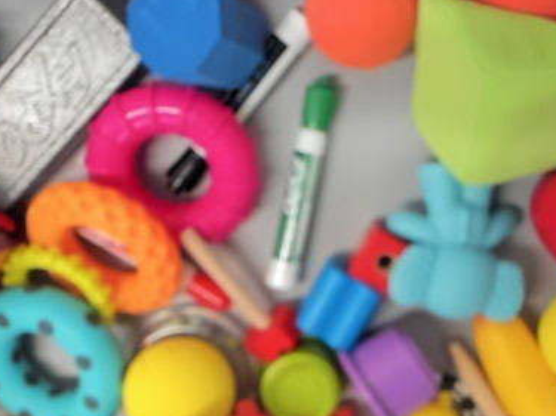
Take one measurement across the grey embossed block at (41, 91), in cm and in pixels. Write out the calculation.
True span ≈ 5.2 cm
Edge pixels: (6, 61), (83, 126)
Span in pixels = √((83 - 6)² + (126 - 61)²) = 101 px
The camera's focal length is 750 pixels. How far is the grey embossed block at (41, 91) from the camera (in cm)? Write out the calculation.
Depth = focal length × true span / span in pixels = 750 × 5.2 / 101 = 38.6 cm
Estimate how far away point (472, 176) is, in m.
0.381
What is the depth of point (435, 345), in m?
0.454
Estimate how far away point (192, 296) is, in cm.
44.1
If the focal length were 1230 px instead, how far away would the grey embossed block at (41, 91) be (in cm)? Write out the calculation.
Depth = focal length × true span / span in pixels = 1230 × 5.2 / 101 = 63.3 cm
